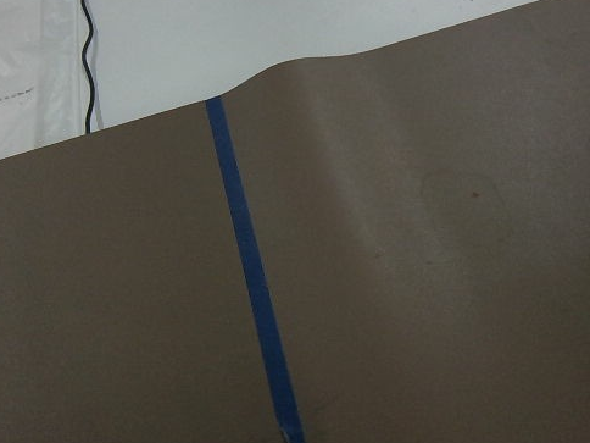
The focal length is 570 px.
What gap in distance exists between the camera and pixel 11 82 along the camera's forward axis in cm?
53.6

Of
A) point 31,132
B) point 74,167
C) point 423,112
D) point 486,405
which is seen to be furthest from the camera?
point 31,132

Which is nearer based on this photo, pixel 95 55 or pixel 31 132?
pixel 31 132

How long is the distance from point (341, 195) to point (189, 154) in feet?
0.31

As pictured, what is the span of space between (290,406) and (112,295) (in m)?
0.11

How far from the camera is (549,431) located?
0.23 meters

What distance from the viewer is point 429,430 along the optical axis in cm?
24.3

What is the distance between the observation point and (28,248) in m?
0.32

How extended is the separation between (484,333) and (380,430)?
0.06 m

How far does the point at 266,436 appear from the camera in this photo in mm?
254

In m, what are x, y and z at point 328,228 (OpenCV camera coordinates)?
(0.018, 0.004, 0.295)

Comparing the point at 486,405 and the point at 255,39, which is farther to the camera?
the point at 255,39

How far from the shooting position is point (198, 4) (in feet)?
1.81

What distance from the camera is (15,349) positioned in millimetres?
294

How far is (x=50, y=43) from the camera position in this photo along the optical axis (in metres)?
0.55

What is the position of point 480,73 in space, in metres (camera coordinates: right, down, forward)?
(0.109, -0.086, 0.326)

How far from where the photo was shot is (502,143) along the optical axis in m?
0.30

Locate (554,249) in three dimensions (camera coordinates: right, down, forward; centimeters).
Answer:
(12.5, 1.4, 27.0)

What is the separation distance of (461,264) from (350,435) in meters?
0.10

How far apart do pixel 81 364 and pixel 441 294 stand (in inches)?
7.03

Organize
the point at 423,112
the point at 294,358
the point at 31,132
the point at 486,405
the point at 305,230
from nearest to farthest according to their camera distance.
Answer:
the point at 486,405 < the point at 294,358 < the point at 305,230 < the point at 423,112 < the point at 31,132

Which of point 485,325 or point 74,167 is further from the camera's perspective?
point 74,167

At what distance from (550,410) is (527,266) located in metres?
0.07
